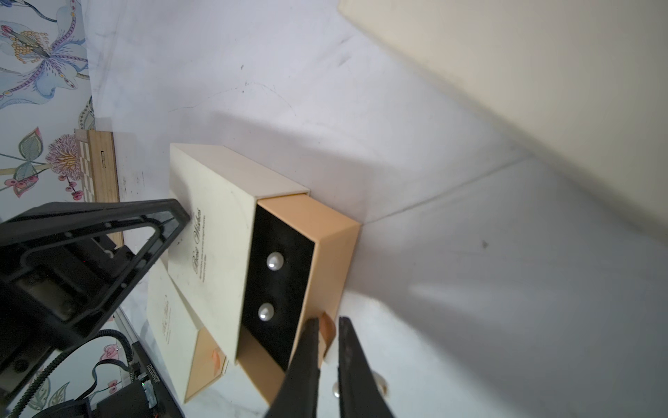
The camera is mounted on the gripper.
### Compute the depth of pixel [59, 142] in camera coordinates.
47.0 cm

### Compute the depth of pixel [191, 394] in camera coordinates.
18.8 cm

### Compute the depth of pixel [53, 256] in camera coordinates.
11.4 cm

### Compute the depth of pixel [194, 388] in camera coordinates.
18.6 cm

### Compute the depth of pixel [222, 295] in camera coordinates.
12.4 cm

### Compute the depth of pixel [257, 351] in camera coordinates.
13.4 cm

